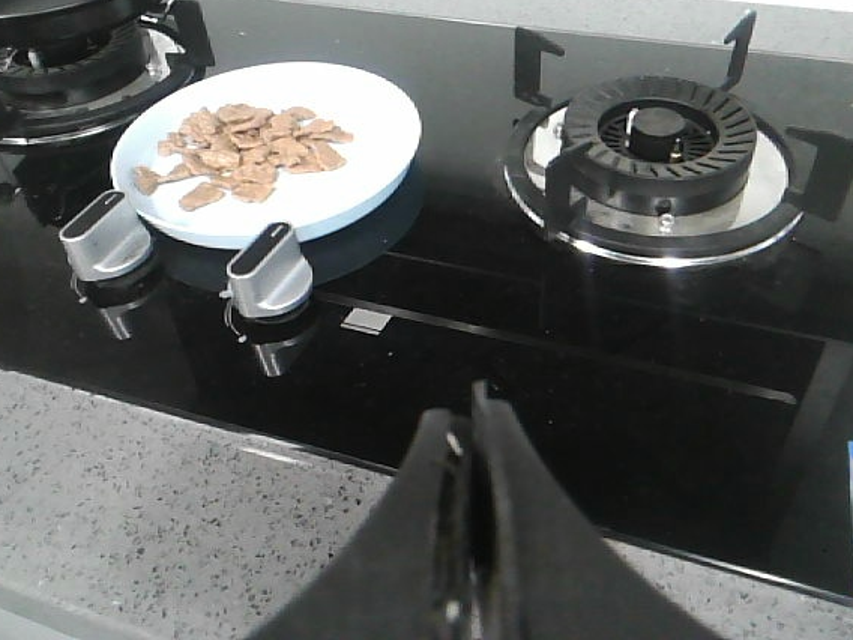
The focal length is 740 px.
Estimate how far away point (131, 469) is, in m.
0.319
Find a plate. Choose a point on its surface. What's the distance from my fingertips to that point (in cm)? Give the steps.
Where the fingertips would meet: at (473, 465), depth ~ 11.7 cm
Plate: at (367, 105), depth ~ 49.6 cm
Forward = object depth - fingertip depth = 49.6 - 11.7 = 37.9 cm
Right of the fingertips ~ -6.2 cm
Down from the fingertips ~ -13.7 cm
Total distance = sqrt(forward**2 + right**2 + down**2) = sqrt(37.9**2 + (-6.2)**2 + (-13.7)**2) = 40.8 cm
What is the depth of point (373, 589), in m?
0.069
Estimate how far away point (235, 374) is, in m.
0.349
